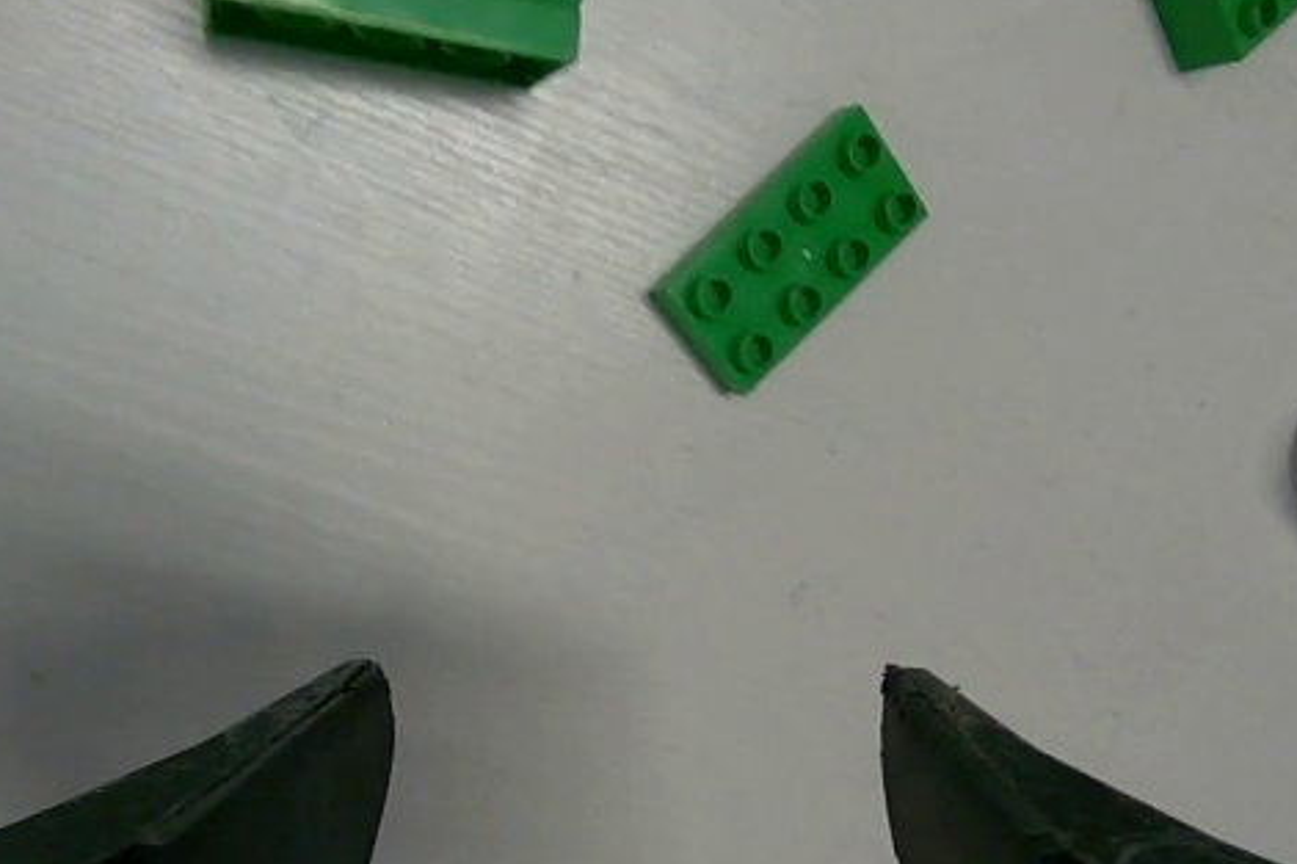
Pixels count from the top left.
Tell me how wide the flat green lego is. 33 mm or so.
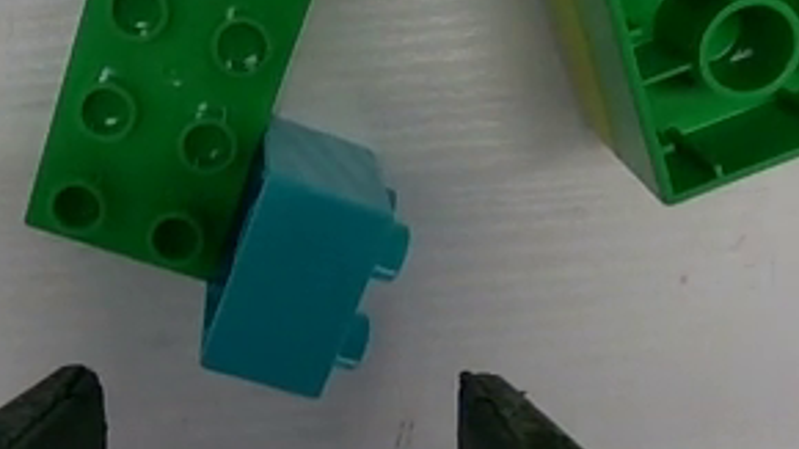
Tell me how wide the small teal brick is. 20 mm or so.
